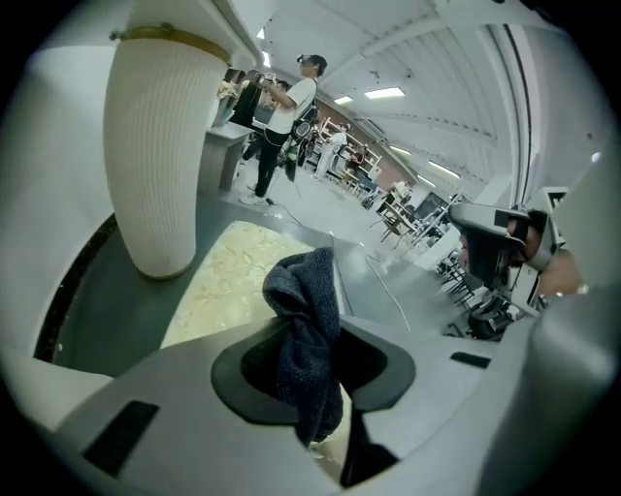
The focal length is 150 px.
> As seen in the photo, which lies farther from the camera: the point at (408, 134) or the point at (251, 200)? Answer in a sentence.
Comparing the point at (251, 200) and the point at (408, 134), the more distant object is the point at (408, 134).
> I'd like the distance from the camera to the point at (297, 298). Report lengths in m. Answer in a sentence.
The point at (297, 298) sits 0.07 m from the camera.
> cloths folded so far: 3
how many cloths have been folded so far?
3 cloths have been folded so far.
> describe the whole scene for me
A gripper is holding a bunched-up cloth over a surface with a pale yellow patterned piece on it, next to a ribbed, vase-like object. Behind that is a big bright room with people standing, plus tables, chairs and ceiling lights. Another device with a hand on it is visible at the right.
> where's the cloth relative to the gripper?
The cloth is held between the gripper's jaws.
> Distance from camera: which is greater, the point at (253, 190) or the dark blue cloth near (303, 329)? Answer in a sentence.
Depth comparison of the point at (253, 190) and the dark blue cloth near (303, 329): the farther is the point at (253, 190).
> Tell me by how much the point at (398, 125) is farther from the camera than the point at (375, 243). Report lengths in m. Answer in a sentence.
Depth-wise, the point at (398, 125) exceeds the point at (375, 243) by 0.68 m.
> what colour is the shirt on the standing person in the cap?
white
